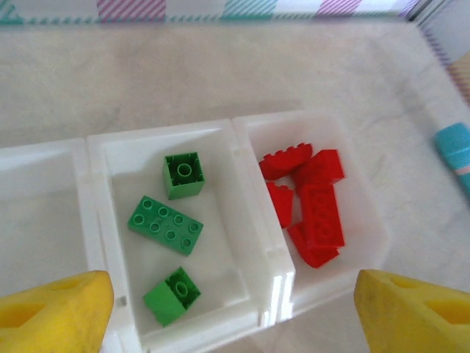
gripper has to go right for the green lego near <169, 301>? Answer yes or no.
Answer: No
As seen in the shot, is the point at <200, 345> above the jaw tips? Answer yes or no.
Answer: No
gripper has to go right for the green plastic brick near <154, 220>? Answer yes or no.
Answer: No
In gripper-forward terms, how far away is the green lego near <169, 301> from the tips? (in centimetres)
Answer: 10.0 cm
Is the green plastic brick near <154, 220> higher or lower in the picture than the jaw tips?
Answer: Higher
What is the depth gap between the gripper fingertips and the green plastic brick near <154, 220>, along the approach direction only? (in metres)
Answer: 0.154 m
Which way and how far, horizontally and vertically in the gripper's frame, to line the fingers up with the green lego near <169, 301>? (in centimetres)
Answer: 5.1 cm left / 12.3 cm down
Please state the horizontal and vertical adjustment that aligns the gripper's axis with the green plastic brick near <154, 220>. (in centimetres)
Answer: 7.1 cm left / 7.9 cm down
